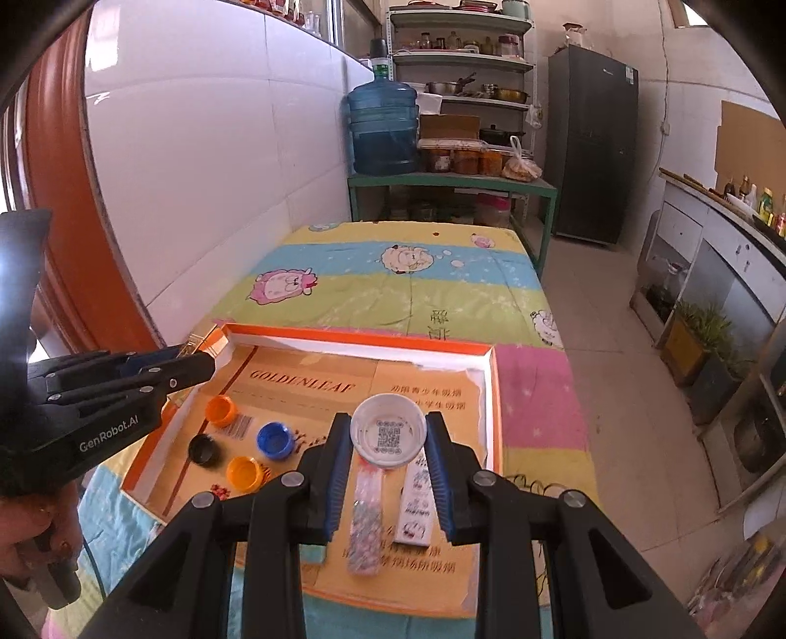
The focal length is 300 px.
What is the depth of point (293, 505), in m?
0.07
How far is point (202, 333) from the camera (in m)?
0.37
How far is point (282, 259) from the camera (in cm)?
52.2
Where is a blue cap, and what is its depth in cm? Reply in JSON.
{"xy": [275, 439], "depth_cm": 23.1}
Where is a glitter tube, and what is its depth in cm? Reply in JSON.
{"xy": [366, 516], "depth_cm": 17.5}
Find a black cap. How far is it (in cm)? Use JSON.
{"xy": [204, 449], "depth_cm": 21.6}
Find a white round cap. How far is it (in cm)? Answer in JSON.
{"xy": [391, 443], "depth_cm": 11.4}
